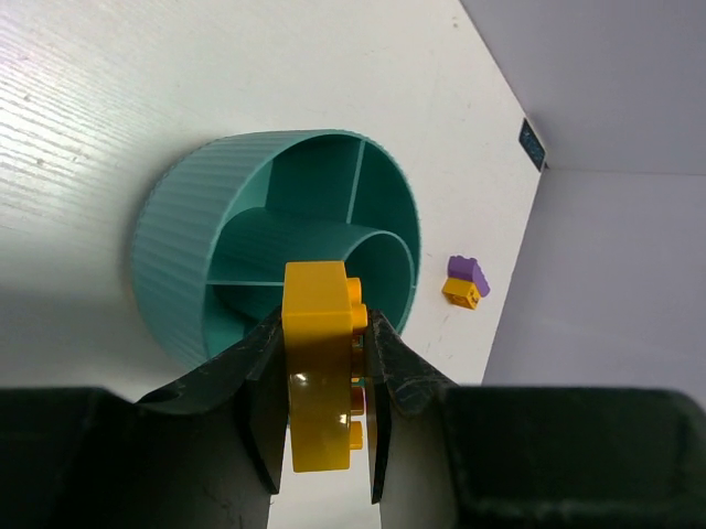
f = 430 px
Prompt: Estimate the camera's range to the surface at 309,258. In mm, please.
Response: 189 mm

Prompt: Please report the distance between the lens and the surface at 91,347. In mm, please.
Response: 227 mm

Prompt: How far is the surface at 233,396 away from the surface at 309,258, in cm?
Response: 11.9 cm

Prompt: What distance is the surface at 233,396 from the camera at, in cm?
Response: 7.2 cm

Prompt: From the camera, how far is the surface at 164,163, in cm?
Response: 23.7 cm

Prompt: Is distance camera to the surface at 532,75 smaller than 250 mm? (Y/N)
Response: N

